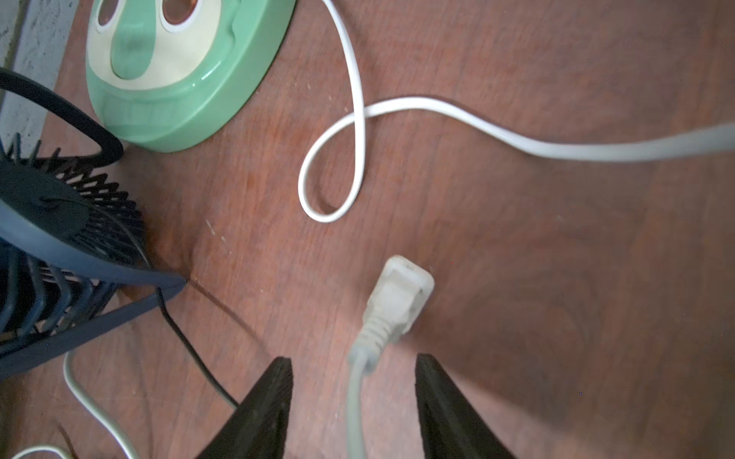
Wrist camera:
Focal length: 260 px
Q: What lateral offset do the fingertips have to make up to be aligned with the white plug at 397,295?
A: Right 15 millimetres
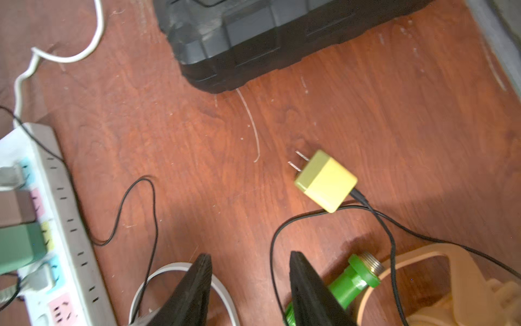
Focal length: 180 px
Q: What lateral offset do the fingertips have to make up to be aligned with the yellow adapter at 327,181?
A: Right 64 millimetres
